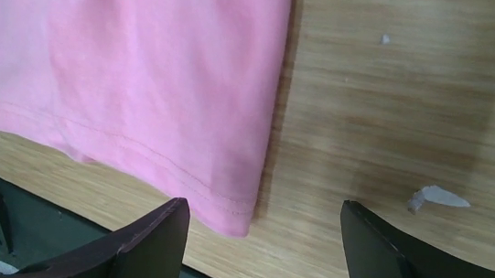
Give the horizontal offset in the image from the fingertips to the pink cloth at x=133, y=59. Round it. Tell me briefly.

3 in to the left or so.

